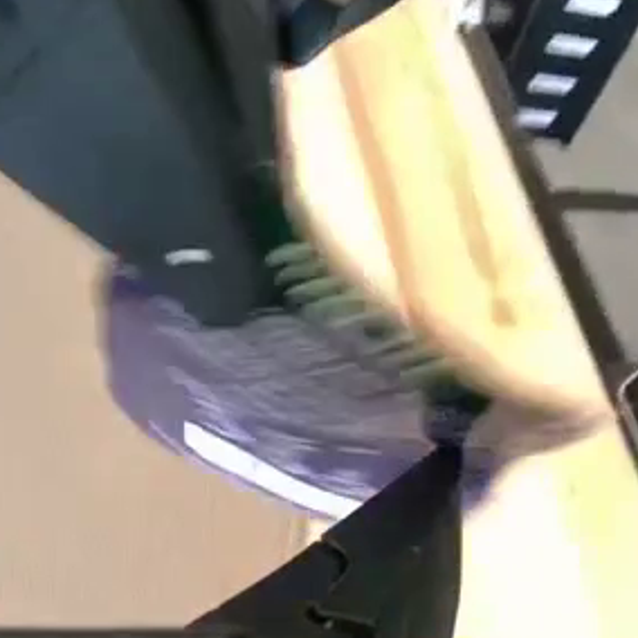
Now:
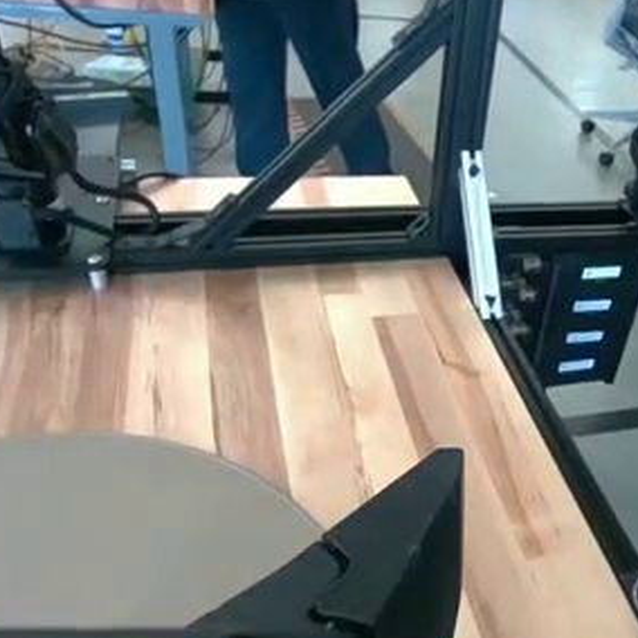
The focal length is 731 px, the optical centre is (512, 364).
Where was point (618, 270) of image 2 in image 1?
[615, 5]
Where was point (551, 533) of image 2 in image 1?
[526, 303]
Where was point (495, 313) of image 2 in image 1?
[471, 14]
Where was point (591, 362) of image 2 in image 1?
[553, 116]
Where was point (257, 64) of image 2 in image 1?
out of view
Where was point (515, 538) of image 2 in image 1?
[484, 300]
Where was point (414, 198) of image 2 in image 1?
out of view
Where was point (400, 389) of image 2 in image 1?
[346, 87]
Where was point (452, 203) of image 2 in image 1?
out of view
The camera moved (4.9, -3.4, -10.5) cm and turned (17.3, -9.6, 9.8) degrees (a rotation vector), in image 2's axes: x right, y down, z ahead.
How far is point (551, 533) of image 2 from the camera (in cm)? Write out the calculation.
Same point in image 1: (526, 303)
Lens distortion: small
Without the rotation = (526, 303) rotated by (-17.3, 9.6, -9.8) degrees = (660, 514)
Shift in x = 660 - 551 = 109 px
Pixels from centre = 660 - 512 = 148 px
Depth = (focal length · move right - pixels from centre · move ahead) / shift = (731 · 4.9 - 148 · (-10.5)) / 109 = (3581.9 - (-1554)) / 109 = 5135.9 / 109 = 47.1 cm
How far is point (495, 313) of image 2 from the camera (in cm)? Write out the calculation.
Same point in image 1: (471, 14)
Lens distortion: small
Without the rotation = (471, 14) rotated by (-17.3, 9.6, -9.8) degrees = (556, 258)
Shift in x = 556 - 495 = 61 px
Pixels from centre = 556 - 512 = 44 px
Depth = (focal length · move right - pixels from centre · move ahead) / shift = (731 · 4.9 - 44 · (-10.5)) / 61 = (3581.9 - (-462)) / 61 = 4043.9 / 61 = 66.3 cm
